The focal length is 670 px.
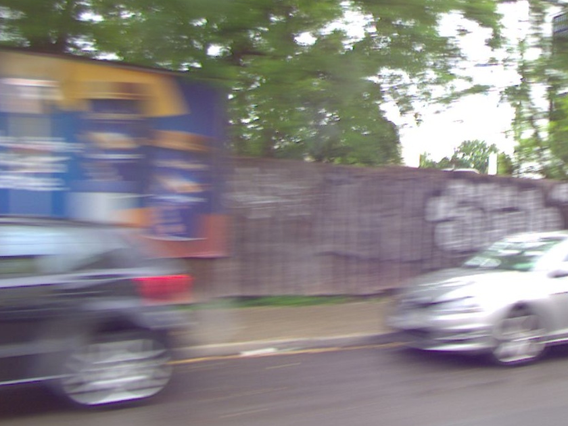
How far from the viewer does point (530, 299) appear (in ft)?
22.2

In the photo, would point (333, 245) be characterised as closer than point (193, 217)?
No

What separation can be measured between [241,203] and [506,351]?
4995 millimetres

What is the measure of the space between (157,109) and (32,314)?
5.26 m

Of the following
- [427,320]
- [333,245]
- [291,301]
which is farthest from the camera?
[333,245]

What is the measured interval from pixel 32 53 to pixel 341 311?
5.17 meters

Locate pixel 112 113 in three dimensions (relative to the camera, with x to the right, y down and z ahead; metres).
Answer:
(-2.28, -1.31, 9.72)

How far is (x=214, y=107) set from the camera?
401 inches

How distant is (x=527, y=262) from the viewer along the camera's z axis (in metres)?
7.20

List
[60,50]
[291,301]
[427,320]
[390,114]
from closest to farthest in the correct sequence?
[427,320], [60,50], [291,301], [390,114]

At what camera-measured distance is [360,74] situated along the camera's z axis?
9.06 metres

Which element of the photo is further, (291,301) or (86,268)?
(291,301)

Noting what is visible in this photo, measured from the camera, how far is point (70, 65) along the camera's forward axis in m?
9.53

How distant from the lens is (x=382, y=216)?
11.3 m

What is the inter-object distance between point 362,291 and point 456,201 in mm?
2403

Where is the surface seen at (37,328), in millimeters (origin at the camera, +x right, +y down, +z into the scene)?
(-1727, 806, 5174)

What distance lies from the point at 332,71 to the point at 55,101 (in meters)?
3.91

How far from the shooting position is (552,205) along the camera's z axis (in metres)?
12.8

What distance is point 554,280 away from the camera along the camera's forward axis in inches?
273

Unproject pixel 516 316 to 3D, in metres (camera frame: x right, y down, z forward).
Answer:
(2.48, 1.07, 6.80)

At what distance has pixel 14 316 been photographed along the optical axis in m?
5.12

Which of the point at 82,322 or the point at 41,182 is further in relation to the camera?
the point at 41,182

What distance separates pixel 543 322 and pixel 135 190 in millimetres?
5829
